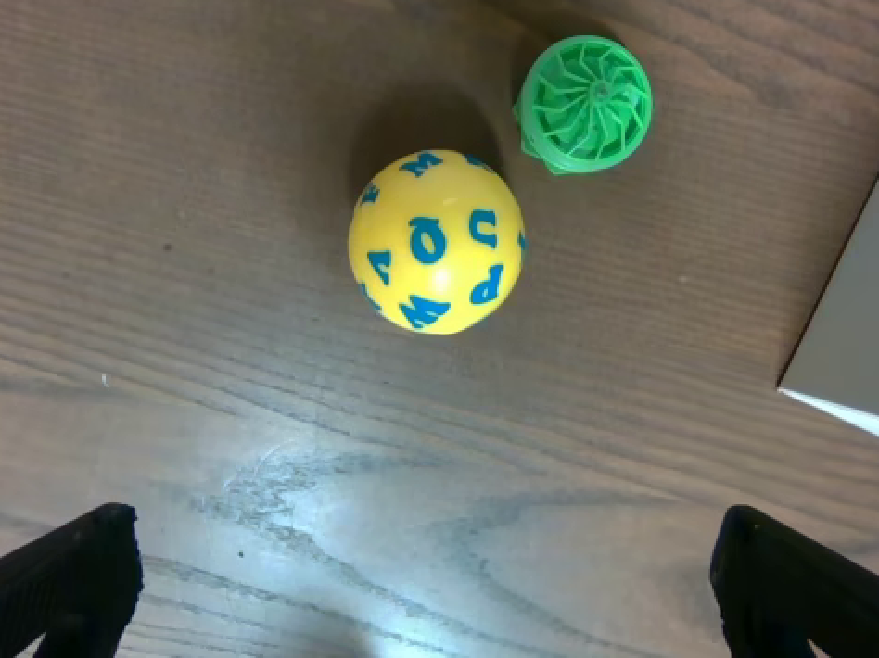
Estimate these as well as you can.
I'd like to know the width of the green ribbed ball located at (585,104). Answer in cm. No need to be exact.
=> 5 cm.
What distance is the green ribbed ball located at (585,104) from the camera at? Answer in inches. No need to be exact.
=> 9 in.
